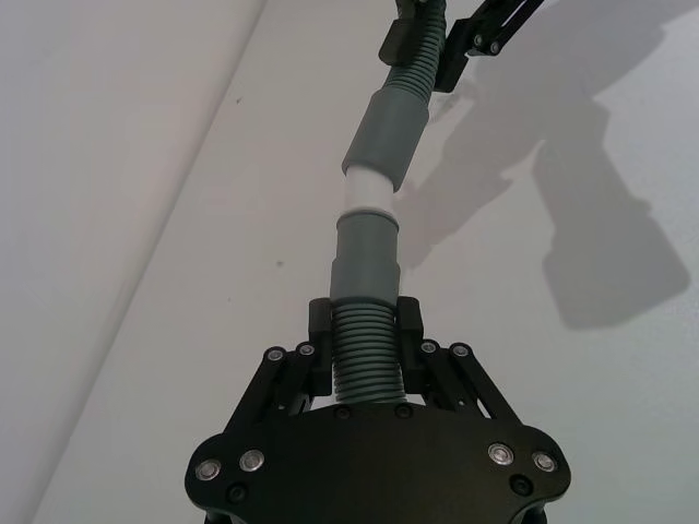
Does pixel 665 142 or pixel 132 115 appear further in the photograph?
pixel 132 115

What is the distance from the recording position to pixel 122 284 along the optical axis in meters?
0.454

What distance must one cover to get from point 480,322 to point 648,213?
0.115 meters

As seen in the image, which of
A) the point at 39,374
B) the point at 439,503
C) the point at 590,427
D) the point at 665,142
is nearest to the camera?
the point at 439,503

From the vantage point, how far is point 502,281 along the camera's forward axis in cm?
24.4

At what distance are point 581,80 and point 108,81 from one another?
48.3 centimetres

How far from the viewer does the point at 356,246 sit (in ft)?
0.567

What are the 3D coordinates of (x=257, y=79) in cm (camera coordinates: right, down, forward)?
(-12.0, -22.5, 54.6)

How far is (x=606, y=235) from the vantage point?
0.241 m

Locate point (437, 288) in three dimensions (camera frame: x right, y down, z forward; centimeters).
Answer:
(5.1, 2.0, 25.6)

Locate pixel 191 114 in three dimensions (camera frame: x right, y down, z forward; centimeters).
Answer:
(-21.9, -19.4, 58.8)

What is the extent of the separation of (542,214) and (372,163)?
0.133 metres

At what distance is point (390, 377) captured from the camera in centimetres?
15.3

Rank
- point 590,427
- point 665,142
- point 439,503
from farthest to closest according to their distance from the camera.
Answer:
point 665,142, point 590,427, point 439,503

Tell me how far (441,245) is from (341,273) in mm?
123

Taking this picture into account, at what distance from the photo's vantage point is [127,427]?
310 mm

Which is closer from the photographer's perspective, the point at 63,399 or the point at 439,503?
the point at 439,503

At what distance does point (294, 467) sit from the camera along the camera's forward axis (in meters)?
0.105

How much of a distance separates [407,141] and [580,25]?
0.284 meters

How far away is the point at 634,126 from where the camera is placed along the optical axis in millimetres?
283

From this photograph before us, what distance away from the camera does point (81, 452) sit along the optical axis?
12.21 inches

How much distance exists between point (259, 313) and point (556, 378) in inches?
7.55

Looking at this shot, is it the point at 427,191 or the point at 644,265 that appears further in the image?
the point at 427,191
